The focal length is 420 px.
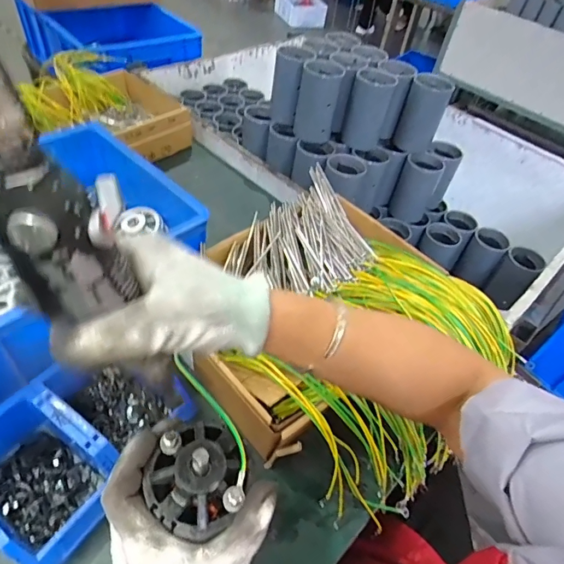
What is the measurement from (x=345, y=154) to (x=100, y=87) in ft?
1.821

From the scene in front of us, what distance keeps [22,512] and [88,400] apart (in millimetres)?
129

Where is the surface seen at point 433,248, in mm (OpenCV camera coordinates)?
(309, -69, 852)

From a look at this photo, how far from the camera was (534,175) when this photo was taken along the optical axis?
3.378 ft

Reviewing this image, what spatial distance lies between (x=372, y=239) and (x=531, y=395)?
0.420m

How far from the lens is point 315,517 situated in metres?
0.472

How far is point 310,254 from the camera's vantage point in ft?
2.109

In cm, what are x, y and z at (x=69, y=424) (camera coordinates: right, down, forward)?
(-22.3, 15.0, 43.8)

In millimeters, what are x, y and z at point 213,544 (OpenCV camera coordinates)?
(-42, 163, 260)

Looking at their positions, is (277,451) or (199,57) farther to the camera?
(199,57)

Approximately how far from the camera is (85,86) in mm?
878

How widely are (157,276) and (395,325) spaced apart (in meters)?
0.174

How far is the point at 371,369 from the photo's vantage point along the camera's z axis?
313 mm

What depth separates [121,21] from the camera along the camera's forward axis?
3.918 feet

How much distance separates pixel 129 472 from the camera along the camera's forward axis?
0.262 meters

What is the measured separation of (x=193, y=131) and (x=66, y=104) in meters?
0.260

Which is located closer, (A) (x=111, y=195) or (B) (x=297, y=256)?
(A) (x=111, y=195)

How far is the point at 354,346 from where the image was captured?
0.305 metres

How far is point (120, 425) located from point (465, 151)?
111.9 centimetres

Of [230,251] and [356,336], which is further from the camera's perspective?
[230,251]

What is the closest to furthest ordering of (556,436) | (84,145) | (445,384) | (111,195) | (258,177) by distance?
(111,195) < (556,436) < (445,384) < (84,145) < (258,177)

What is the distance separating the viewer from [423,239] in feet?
2.791

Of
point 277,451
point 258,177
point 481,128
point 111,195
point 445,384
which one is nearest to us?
point 111,195
